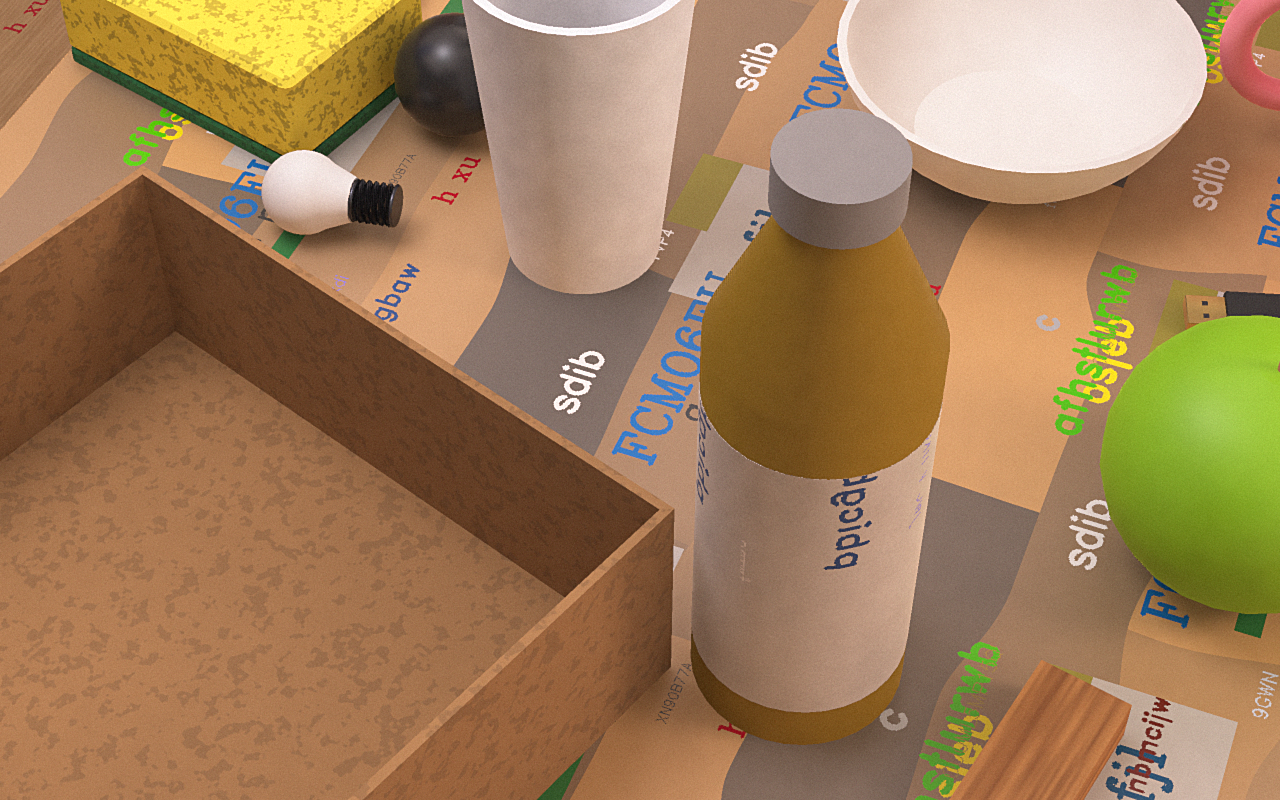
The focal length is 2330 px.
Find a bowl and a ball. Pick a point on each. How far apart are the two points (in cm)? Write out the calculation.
Bowl: at (1025, 88), depth: about 77.4 cm
Ball: at (439, 77), depth: about 73.4 cm
Offset across the image: about 19.1 cm
Depth offset = 77.4 - 73.4 = 4.0 cm
Straight-line distance = sqrt(offset across the image^2 + depth offset^2) = sqrt(19.1^2 + 4.0^2) = 19.5 cm
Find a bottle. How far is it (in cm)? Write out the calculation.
Position in the image: (816, 441)
Opposite edges: (698, 420), (937, 432)
Size in the image = sqrt((937 - 698)^2 + (432 - 420)^2) = 239 px
Actual size: about 5.5 cm
Depth = focal length * actual size / size in the image = 2330 * 5.5 / 239 = 53.6 cm
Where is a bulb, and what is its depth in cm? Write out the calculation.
Position in the image: (325, 195)
Opposite edges: (261, 192), (402, 192)
Size in the image = 402 - 261 = 141 px
Actual size: about 4.3 cm
Depth = focal length * actual size / size in the image = 2330 * 4.3 / 141 = 71.1 cm
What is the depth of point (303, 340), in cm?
64.7
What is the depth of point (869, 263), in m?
0.498
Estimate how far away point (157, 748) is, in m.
0.601
